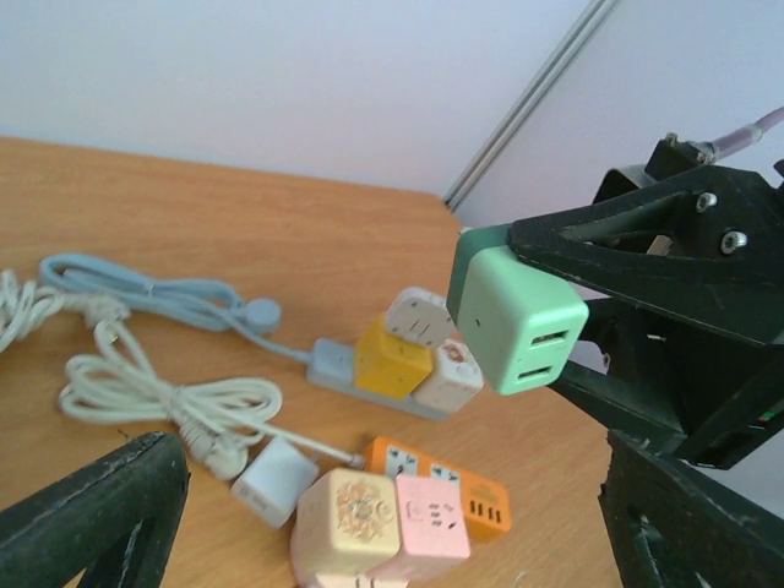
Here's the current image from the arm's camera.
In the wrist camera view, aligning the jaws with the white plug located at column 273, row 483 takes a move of 3.7 inches left and 9.1 inches down.
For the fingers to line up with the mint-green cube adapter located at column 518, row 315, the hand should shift 1.4 inches right.
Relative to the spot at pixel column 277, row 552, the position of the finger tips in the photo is higher.
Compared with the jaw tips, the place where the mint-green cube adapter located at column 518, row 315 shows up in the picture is higher.
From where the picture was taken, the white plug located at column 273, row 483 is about 14.9 inches away.
